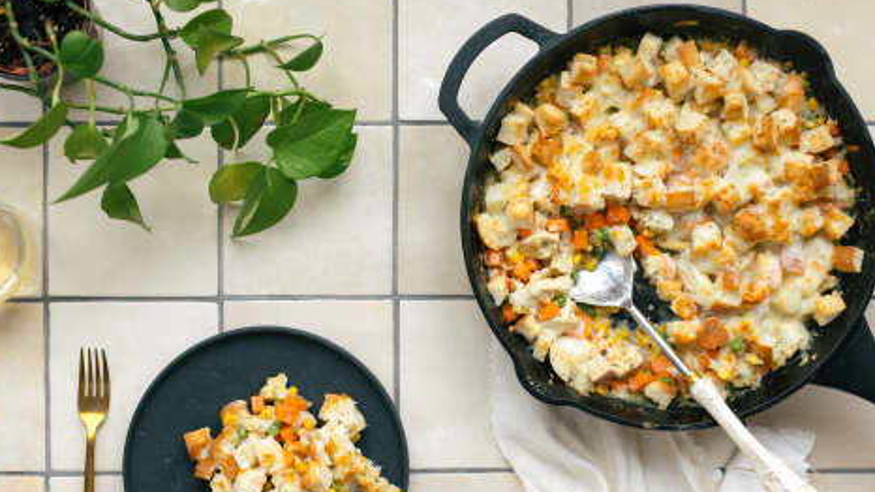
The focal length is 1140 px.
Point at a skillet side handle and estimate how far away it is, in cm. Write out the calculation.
Location: (470, 59)
Edge pixels: (444, 113), (521, 15)
Size in pixels = sqrt((521 - 444)^2 + (113 - 15)^2) = 125 px
Physical size ≈ 8.8 cm
Depth = focal length * physical size / size in pixels = 1140 * 8.8 / 125 = 80.3 cm
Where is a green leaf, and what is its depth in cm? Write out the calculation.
Location: (124, 154)
Edge pixels: (57, 201), (162, 124)
Size in pixels = sqrt((162 - 57)^2 + (201 - 124)^2) = 130 px
Physical size ≈ 8.6 cm
Depth = focal length * physical size / size in pixels = 1140 * 8.6 / 130 = 75.4 cm
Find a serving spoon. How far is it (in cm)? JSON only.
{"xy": [701, 389], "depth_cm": 79.2}
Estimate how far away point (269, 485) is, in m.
0.849
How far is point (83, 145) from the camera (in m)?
0.775
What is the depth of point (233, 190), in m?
0.846
